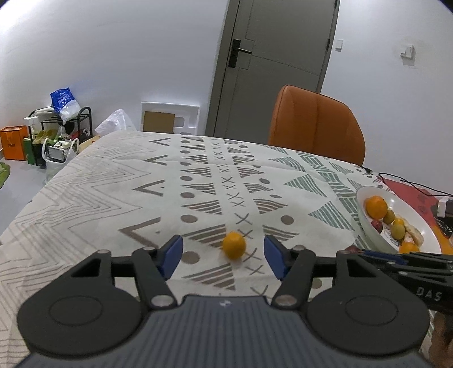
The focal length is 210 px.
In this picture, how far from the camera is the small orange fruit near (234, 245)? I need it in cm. About 20 cm.
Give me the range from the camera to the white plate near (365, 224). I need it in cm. About 24 cm.
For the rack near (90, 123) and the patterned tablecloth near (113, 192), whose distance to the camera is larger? The rack.
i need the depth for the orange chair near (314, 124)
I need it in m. About 0.74 m.
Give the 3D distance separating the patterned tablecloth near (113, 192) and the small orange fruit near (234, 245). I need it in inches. About 7 in.
